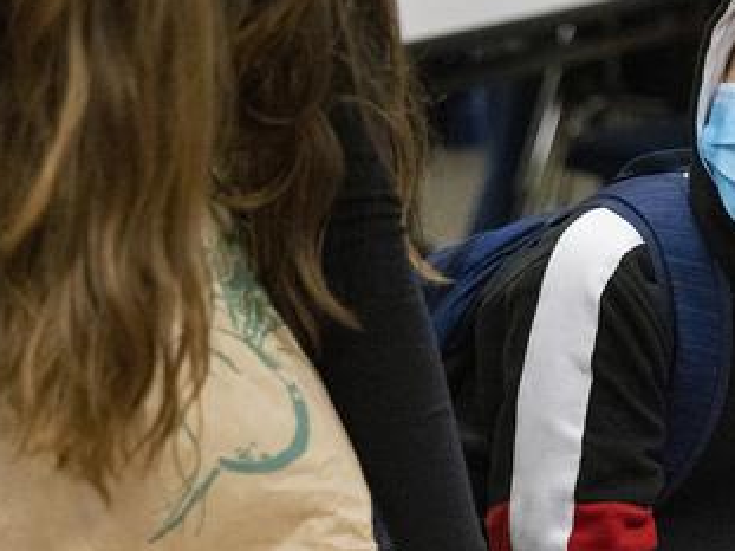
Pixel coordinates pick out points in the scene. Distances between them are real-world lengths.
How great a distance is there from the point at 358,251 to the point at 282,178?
0.25ft

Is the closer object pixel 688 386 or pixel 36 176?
pixel 36 176

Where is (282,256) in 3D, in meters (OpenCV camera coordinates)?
(-0.05, -0.01, 1.41)

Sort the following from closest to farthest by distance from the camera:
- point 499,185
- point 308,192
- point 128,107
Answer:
point 128,107 < point 308,192 < point 499,185

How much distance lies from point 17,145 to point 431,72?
228 cm

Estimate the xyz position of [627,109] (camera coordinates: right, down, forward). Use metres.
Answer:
(0.47, -0.30, 4.53)

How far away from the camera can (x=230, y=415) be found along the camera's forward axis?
4.48 ft

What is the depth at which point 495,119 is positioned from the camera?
4659mm

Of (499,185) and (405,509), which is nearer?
(405,509)

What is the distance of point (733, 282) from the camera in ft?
6.65

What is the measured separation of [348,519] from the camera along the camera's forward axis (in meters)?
1.39

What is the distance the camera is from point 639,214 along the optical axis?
2.03 meters

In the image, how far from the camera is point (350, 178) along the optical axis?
1.42 meters

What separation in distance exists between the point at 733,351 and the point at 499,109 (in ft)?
8.62

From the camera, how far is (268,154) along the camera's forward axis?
4.51 feet

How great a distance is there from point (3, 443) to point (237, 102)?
221mm

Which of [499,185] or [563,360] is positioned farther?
[499,185]

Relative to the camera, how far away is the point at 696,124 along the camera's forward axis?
2.11 m

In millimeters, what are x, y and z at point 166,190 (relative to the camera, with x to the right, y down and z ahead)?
(-97, -41, 1214)

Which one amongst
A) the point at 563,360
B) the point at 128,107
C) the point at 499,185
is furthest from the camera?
the point at 499,185

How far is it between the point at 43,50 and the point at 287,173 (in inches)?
9.3

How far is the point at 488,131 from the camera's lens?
5.35 meters

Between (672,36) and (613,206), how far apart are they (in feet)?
6.16
